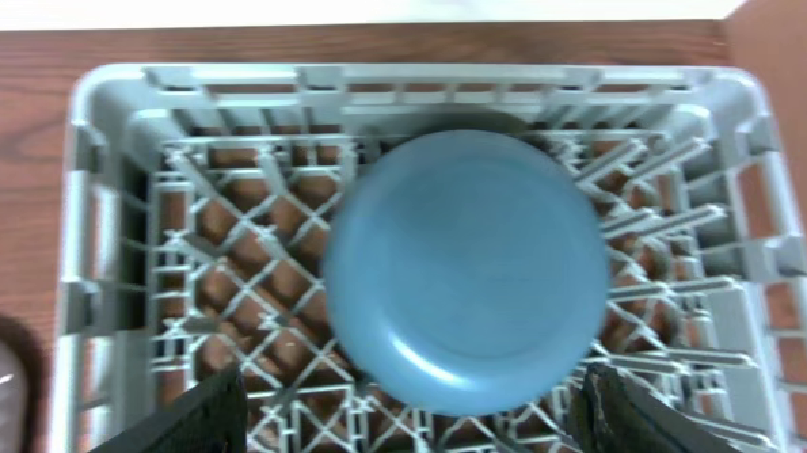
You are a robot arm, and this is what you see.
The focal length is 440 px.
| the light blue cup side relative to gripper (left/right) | right |
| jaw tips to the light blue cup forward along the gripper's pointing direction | 0.16 metres |
